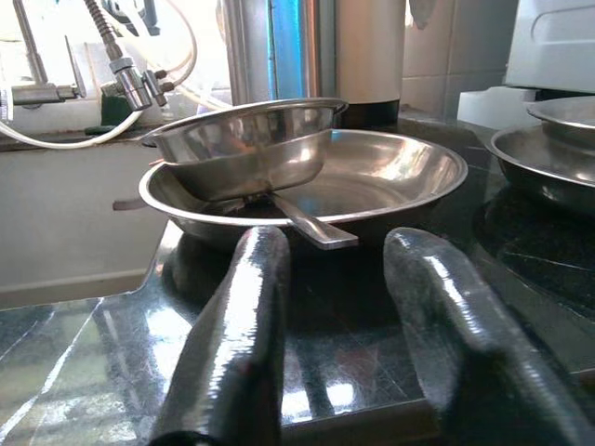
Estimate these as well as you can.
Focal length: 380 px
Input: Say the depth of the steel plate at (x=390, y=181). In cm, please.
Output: 26.1
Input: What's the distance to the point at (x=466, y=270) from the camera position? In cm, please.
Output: 7.2
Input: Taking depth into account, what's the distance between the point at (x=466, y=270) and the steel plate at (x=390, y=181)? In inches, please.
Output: 7.7
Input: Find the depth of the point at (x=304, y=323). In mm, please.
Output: 150
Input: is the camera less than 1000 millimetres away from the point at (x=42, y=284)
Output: Yes
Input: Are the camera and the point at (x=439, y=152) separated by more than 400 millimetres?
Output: No
